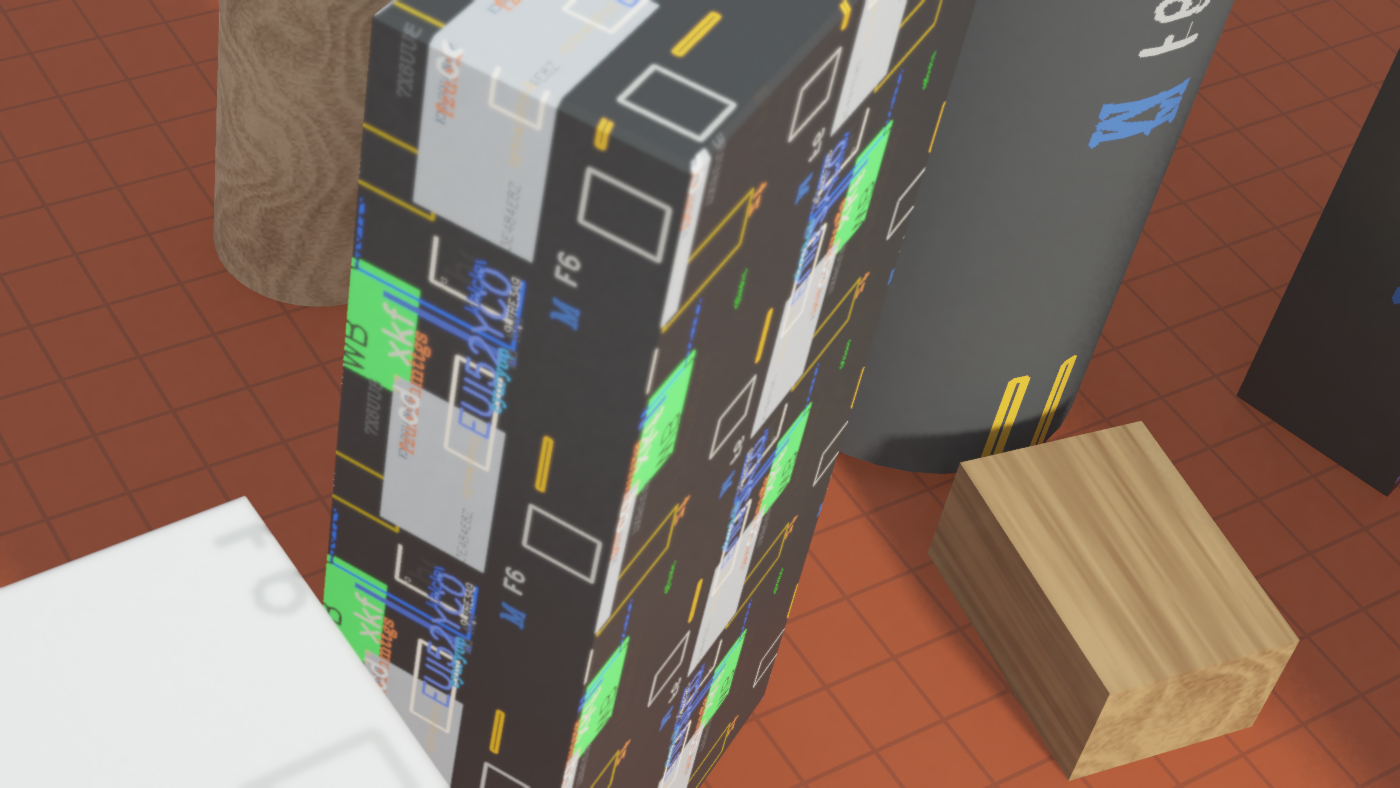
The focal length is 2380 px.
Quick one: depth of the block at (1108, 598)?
41.2 cm
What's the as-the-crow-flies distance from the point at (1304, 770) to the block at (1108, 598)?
5.1 cm
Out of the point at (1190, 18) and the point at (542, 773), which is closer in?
the point at (542, 773)
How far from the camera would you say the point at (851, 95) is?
27.4 cm
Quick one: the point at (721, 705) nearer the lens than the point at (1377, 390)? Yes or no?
yes
